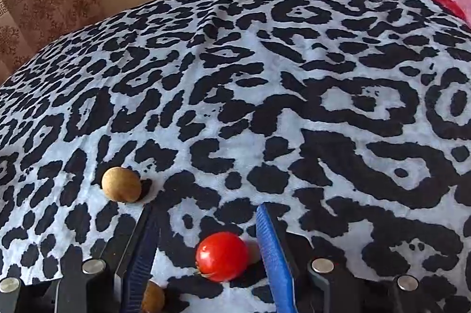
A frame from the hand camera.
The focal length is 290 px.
Question: Is a rightward move in the image the correct choice for getting from the red tomato at (222, 254) to the tan round fruit at (122, 186)?
A: no
B: yes
Answer: A

Question: From the camera's view, the space between the tan round fruit at (122, 186) and the red tomato at (222, 254) lies on which side of the red tomato at (222, 254), right or left?
A: left
B: right
Answer: A

